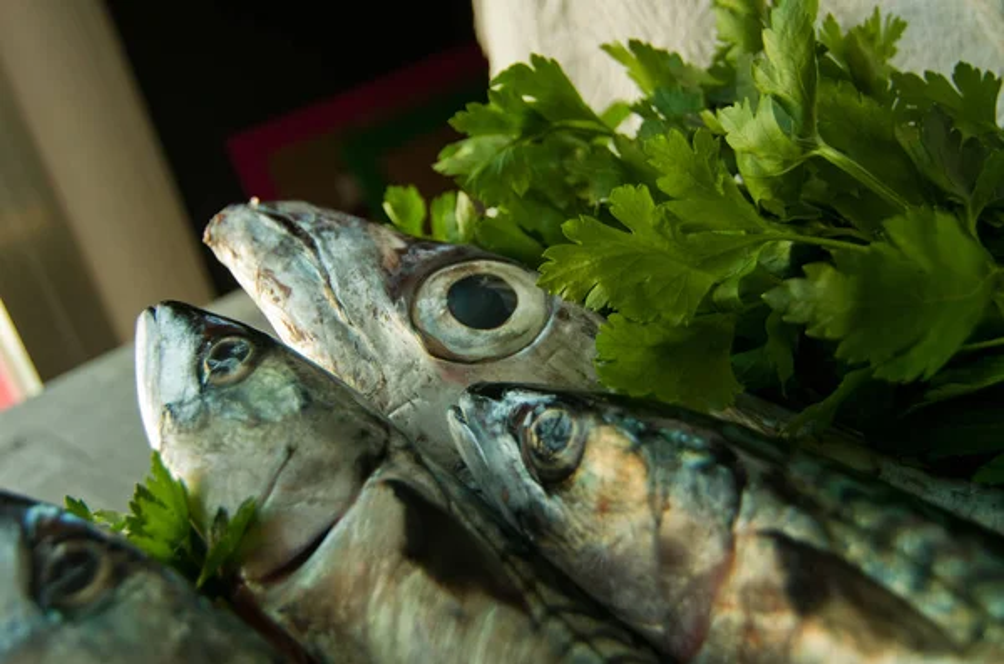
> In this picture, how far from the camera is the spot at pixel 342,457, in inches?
approximately 11.7 inches
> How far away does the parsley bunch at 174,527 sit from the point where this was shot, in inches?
approximately 11.4 inches
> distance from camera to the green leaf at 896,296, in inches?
approximately 11.2 inches
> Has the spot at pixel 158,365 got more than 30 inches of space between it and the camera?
no
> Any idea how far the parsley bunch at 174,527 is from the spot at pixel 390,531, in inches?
approximately 1.7 inches
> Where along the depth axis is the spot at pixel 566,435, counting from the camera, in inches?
approximately 11.6 inches
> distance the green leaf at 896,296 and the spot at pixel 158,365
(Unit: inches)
approximately 6.3 inches
